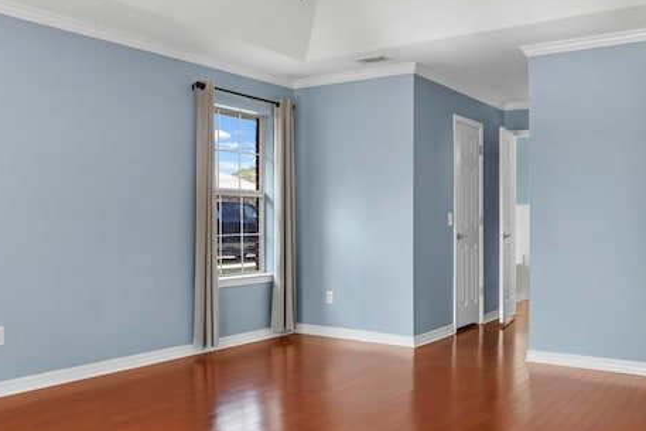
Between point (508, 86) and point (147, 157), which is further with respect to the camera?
point (508, 86)

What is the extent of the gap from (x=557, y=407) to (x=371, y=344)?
2.22 m

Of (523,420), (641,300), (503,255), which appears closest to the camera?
(523,420)

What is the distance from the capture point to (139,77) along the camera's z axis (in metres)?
5.05

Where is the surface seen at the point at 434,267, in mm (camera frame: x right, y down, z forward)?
(1077, 503, 6137)

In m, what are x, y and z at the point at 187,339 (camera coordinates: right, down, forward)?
(-1.14, 1.04, 5.43)

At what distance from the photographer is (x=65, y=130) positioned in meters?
4.56

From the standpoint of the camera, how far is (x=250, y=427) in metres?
3.56

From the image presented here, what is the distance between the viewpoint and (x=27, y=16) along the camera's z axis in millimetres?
4323

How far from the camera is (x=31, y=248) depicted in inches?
172

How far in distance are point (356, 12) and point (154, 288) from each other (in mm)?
2765

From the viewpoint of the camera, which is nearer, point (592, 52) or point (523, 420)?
point (523, 420)

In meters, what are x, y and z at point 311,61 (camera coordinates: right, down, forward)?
(-0.10, -1.38, 5.70)

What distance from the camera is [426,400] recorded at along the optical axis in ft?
13.4

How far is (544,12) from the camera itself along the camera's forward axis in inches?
174

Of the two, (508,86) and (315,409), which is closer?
(315,409)

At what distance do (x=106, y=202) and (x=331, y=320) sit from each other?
8.12 ft

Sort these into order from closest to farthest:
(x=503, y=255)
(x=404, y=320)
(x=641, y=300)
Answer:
(x=641, y=300), (x=404, y=320), (x=503, y=255)

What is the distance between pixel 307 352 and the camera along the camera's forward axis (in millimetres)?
5495

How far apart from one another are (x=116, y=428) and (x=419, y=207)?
10.9ft

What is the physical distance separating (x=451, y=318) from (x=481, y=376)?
1.77 meters

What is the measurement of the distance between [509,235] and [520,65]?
233 centimetres

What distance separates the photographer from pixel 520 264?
364 inches
